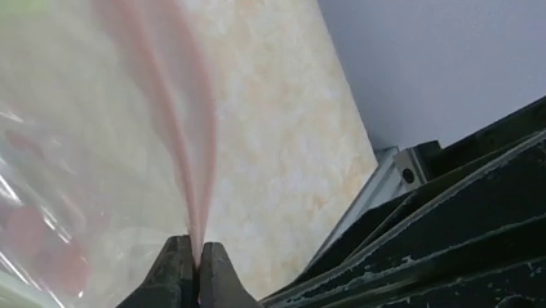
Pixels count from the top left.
Question: From this vantage point, how far off is the point at column 243, row 13? Use centimeters. Digits only.
Answer: 55.2

Question: Depth to the point at column 513, row 133, please. Use centimeters. Digits only.
Answer: 17.7

Question: is the point at column 315, row 233 behind the point at column 325, row 74 depth-wise
Write 1 for yes and 0 for no.
Answer: 0

Question: Find the distance between the point at column 449, row 89 and the point at column 315, row 233. Use centimeters. Digits only.
Answer: 27.7

Question: Which of the two, the point at column 449, row 89 or the point at column 436, row 254, is further from the camera?
Answer: point at column 449, row 89

